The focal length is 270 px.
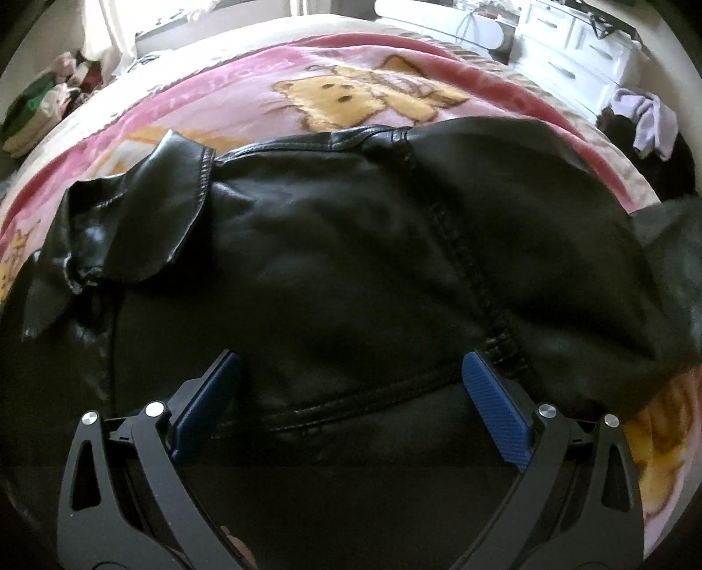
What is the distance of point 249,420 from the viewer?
0.101 metres

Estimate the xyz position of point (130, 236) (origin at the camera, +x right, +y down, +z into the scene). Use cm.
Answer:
(-12.3, -2.4, 11.3)

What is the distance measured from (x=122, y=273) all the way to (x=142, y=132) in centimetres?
24.9

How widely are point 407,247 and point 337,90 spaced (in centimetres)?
19.4

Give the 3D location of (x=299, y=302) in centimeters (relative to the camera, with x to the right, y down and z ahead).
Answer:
(-2.2, 1.0, 11.7)

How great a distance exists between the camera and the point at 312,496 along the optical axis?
84 millimetres

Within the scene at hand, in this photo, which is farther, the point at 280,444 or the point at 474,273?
the point at 474,273

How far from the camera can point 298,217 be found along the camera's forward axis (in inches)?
5.31

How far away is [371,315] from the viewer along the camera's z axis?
4.66 inches

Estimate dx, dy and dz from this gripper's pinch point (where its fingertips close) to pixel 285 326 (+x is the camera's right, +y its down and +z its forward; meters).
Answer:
(-0.028, -0.014, -0.016)

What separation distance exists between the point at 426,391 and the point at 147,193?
0.603 feet

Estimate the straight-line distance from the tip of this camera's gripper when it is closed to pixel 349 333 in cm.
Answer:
2.0

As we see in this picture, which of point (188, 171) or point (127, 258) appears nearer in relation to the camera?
point (127, 258)

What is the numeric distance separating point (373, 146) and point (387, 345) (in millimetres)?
120

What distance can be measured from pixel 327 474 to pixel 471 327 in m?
0.093

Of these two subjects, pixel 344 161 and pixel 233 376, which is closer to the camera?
pixel 233 376

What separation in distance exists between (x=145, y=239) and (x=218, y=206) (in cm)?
4.7

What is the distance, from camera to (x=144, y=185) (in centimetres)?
12.2

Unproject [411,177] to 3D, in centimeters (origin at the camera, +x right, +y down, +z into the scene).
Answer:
(3.5, -5.9, 14.6)

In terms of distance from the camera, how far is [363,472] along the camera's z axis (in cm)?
9.1

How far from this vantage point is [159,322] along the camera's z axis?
11.4cm

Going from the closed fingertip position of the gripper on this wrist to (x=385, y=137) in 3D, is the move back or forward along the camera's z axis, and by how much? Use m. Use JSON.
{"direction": "forward", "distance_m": 0.025}

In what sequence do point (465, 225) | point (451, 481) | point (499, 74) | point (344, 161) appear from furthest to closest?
point (499, 74) → point (344, 161) → point (465, 225) → point (451, 481)

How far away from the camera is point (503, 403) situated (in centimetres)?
7.2

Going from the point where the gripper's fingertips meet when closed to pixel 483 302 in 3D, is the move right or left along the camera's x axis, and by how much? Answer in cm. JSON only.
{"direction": "right", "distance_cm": 6.5}

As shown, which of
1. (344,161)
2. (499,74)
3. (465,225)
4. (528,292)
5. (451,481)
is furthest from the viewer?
(499,74)

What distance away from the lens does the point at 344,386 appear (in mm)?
107
